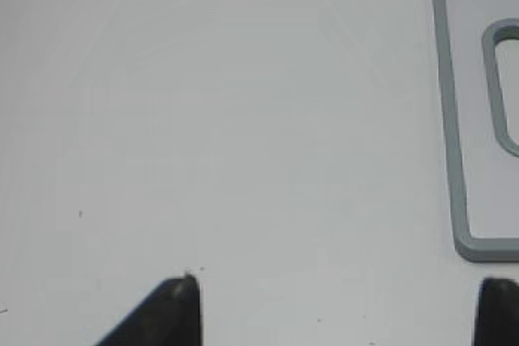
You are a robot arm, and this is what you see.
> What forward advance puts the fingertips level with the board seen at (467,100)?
0.319 m from the fingertips.
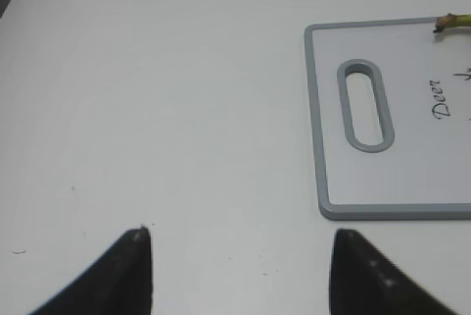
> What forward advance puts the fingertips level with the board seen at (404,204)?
0.228 m from the fingertips.
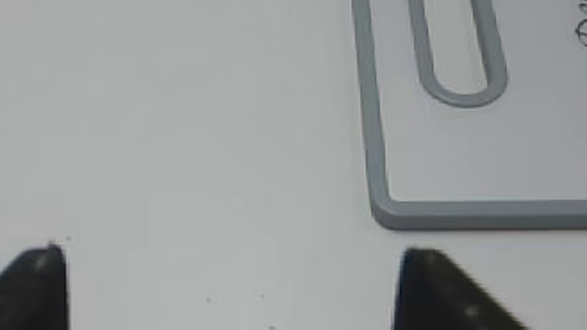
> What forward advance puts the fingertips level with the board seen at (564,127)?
0.262 m from the fingertips.
